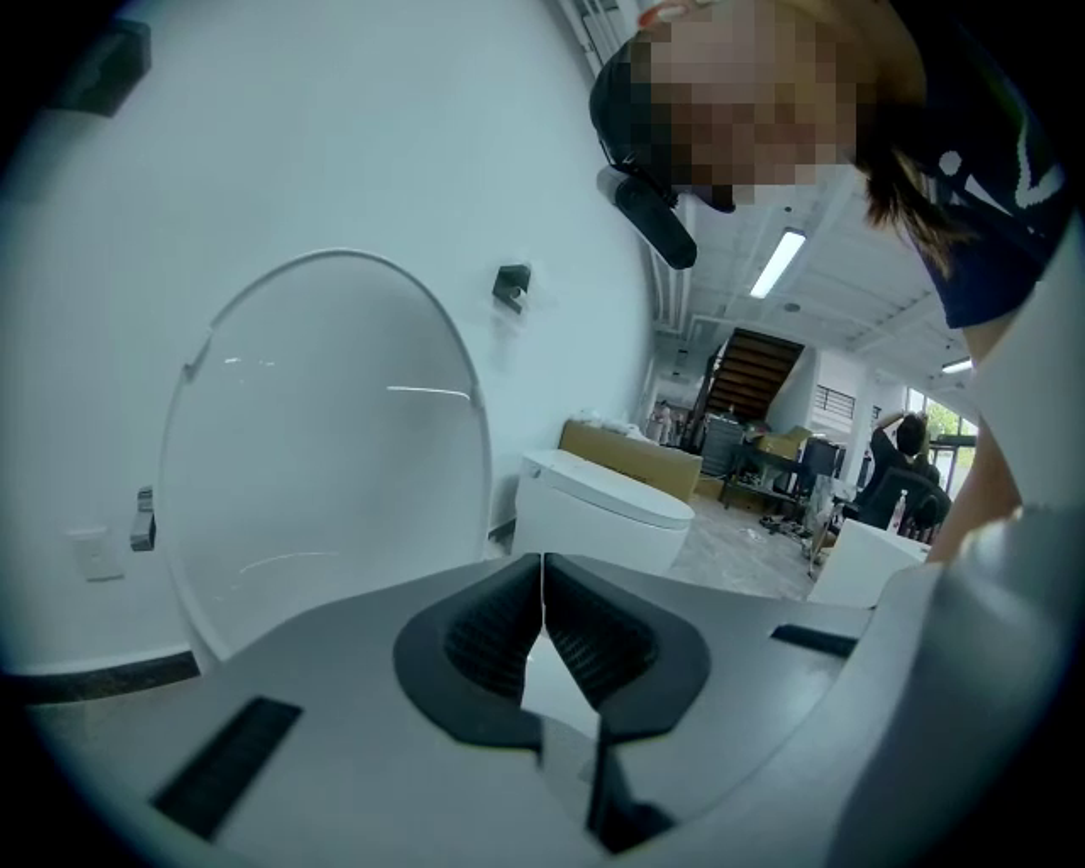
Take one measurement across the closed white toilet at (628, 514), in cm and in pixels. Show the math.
True size ≈ 67.2 cm
Edge pixels: (516, 500), (690, 522)
Size in the image = sqrt((690 - 516)^2 + (522 - 500)^2) = 175 px
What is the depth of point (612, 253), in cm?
166.5
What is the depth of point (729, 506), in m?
3.155
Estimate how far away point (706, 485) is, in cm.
340.1
